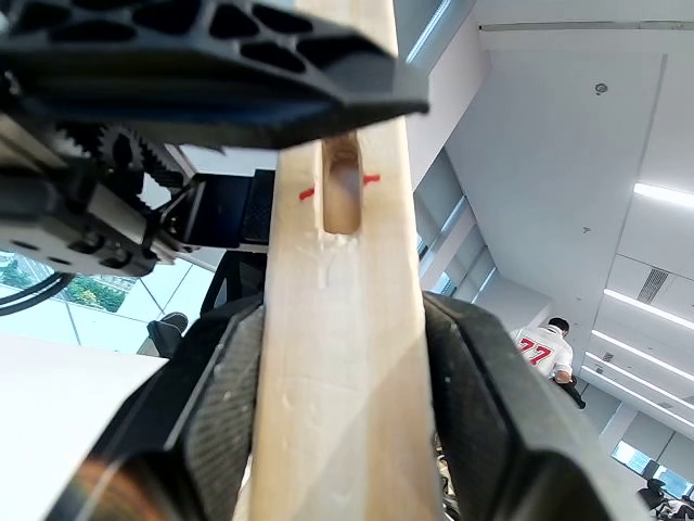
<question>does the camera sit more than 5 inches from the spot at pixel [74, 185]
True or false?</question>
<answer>false</answer>
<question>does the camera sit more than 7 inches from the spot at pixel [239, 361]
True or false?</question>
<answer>false</answer>
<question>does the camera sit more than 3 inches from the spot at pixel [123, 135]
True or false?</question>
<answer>true</answer>
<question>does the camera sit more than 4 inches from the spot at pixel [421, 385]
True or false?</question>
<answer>false</answer>
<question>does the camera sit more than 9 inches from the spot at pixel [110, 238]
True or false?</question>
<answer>false</answer>
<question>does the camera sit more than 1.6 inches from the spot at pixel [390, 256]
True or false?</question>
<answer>true</answer>
